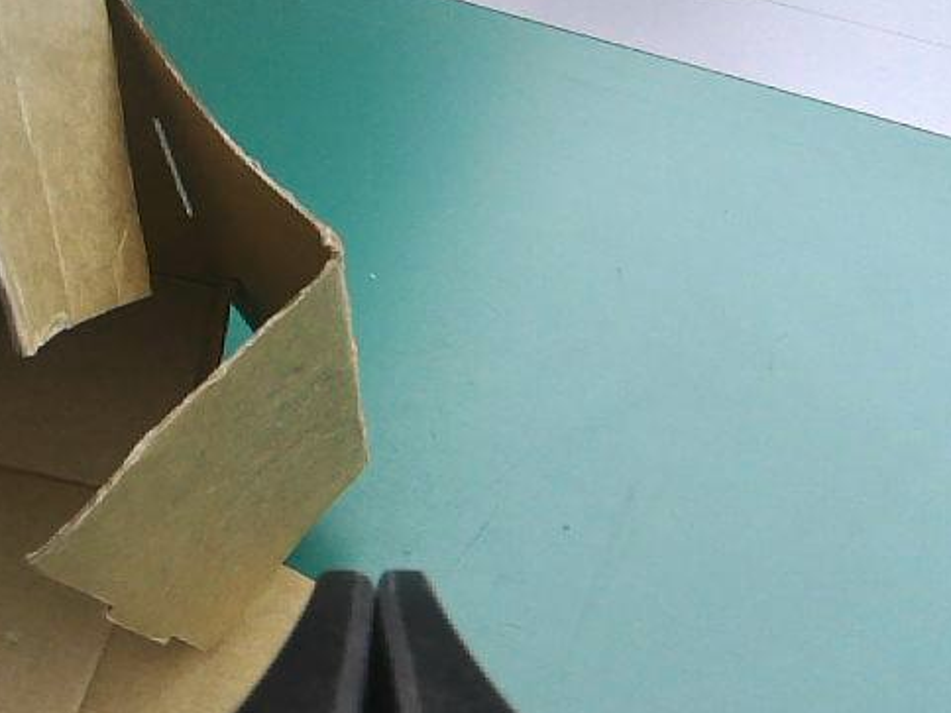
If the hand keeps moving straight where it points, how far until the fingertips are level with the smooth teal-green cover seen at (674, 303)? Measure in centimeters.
40.3
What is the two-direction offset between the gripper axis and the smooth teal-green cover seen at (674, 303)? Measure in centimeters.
right by 16.6; down by 7.1
